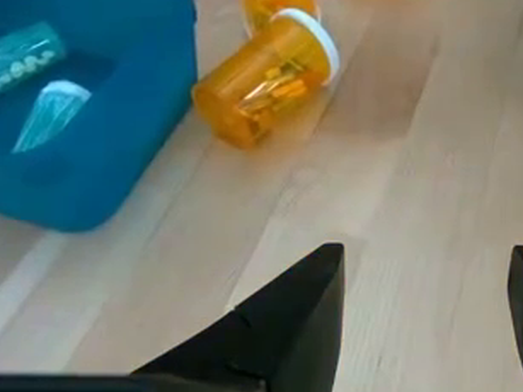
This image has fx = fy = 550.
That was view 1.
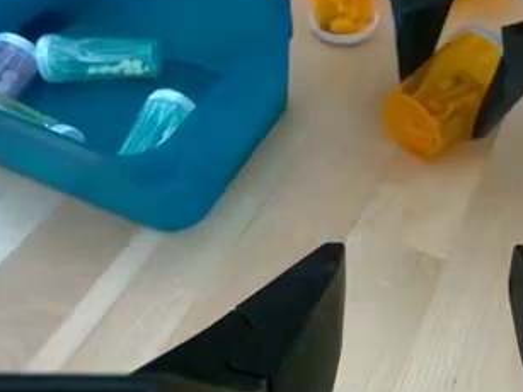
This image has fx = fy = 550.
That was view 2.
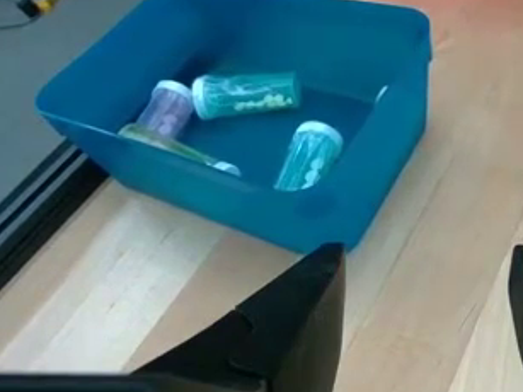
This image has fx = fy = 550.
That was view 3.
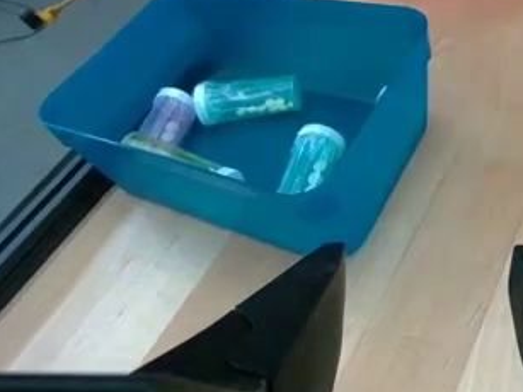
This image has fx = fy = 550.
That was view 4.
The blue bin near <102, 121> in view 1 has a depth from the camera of 243 millimetres.
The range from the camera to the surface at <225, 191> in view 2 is 294 millimetres.
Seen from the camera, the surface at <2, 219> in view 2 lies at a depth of 306 millimetres.
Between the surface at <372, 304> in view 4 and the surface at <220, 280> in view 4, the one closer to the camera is the surface at <372, 304> in view 4.
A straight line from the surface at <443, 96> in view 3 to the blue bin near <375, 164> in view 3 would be 97 millimetres long.
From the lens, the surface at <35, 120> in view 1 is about 290 millimetres away.
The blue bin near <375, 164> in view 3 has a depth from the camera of 258 millimetres.
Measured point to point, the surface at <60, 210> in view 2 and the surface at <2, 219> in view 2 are 27 millimetres apart.
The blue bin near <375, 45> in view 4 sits 301 millimetres from the camera.
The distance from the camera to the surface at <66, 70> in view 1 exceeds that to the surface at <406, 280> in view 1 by 99 millimetres.
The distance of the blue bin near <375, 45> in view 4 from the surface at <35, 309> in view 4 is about 235 millimetres.
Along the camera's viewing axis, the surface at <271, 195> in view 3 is 231 millimetres out.
